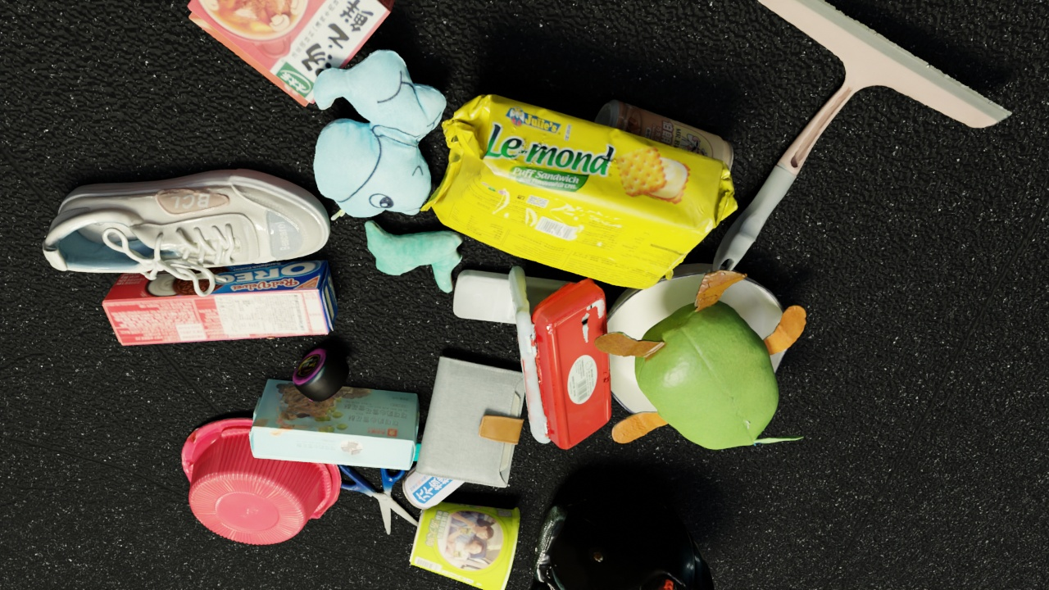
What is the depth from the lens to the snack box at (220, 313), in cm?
73.7
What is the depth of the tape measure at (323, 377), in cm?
80.0
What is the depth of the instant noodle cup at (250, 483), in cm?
89.5
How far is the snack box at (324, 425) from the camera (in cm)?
83.3
